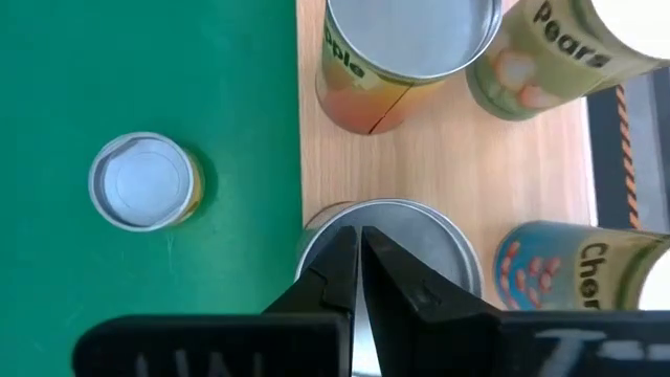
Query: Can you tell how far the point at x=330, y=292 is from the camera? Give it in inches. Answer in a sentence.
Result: The point at x=330, y=292 appears at a camera distance of 2.5 in.
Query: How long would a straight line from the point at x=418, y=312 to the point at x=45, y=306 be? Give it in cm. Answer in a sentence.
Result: The direct distance between the point at x=418, y=312 and the point at x=45, y=306 works out to 28.6 cm.
